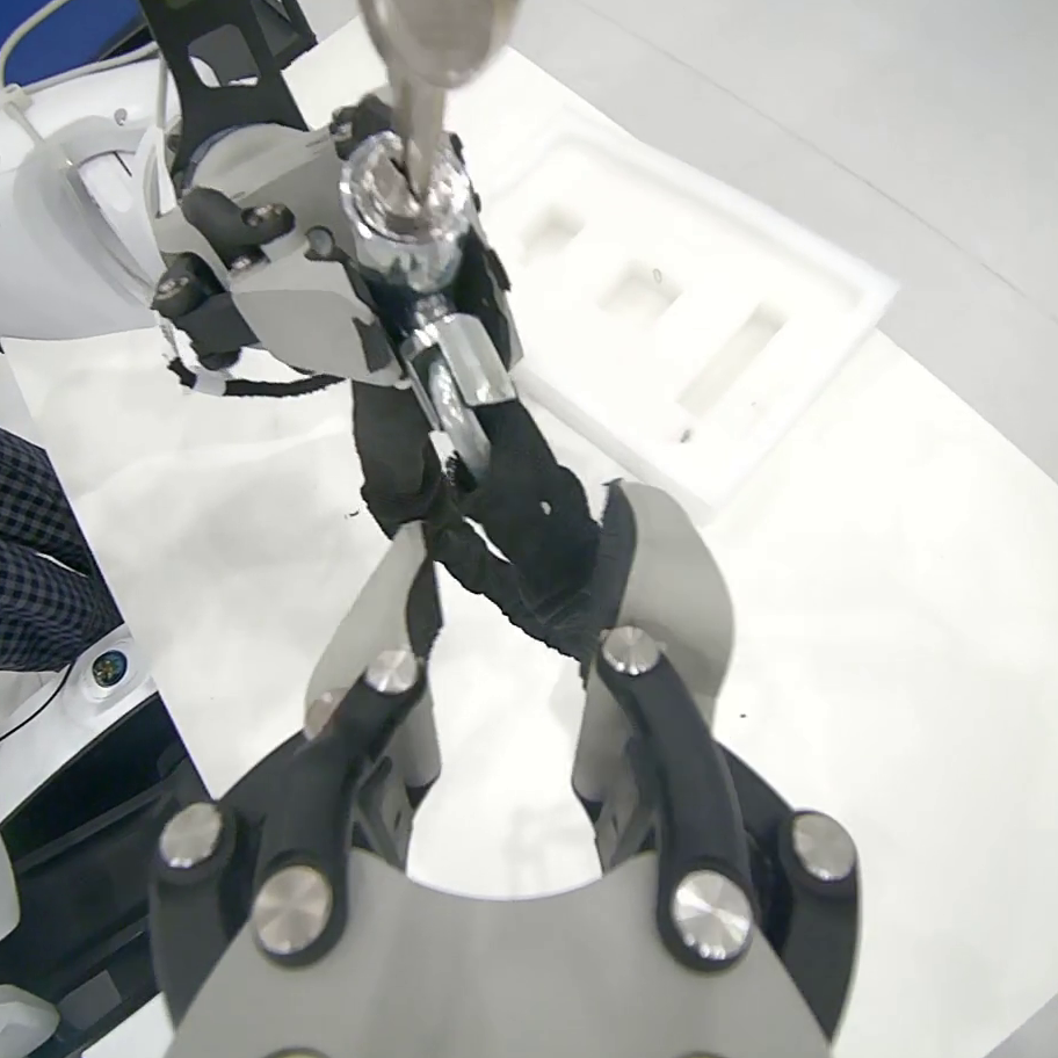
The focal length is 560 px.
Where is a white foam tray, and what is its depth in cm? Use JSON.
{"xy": [850, 289], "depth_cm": 37.4}
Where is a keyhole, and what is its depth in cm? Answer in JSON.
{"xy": [397, 187], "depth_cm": 8.3}
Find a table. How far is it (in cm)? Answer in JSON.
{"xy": [963, 588], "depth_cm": 35.2}
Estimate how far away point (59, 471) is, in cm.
50.2
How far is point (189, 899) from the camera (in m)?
0.06
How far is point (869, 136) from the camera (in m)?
1.05
